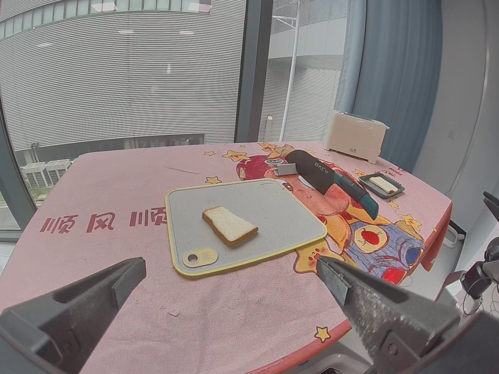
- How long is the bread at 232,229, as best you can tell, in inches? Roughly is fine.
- 3 inches
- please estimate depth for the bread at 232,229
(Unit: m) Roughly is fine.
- 0.27 meters
